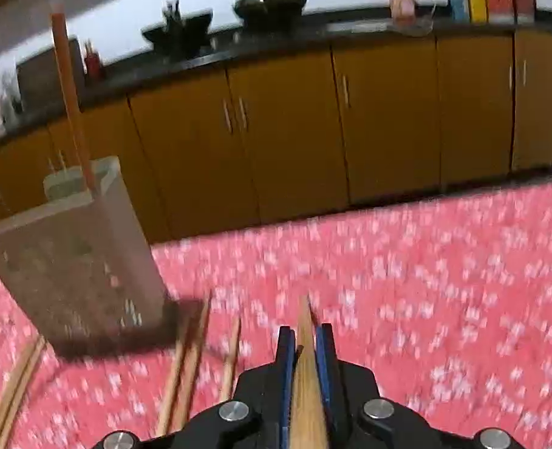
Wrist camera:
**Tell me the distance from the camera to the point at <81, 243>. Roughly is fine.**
233 millimetres.

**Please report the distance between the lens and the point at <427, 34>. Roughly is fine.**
1185 millimetres.

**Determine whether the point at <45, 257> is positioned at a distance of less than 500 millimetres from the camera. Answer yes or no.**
Yes.

